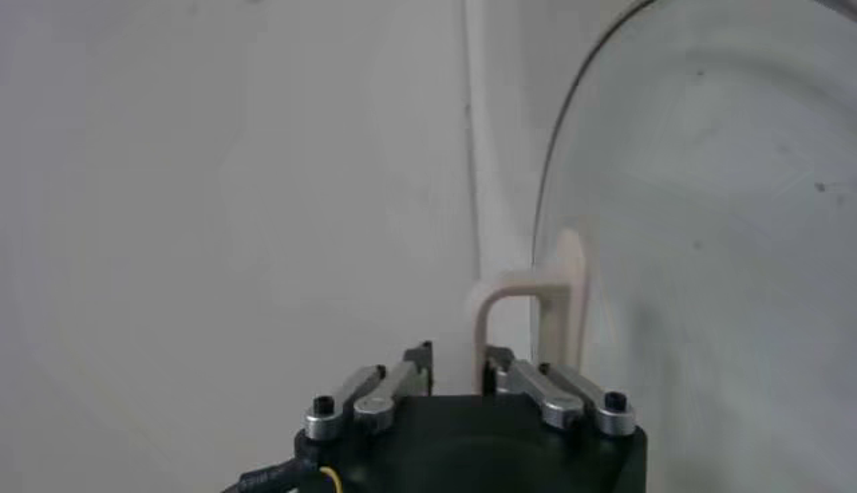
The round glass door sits 169 millimeters from the camera.
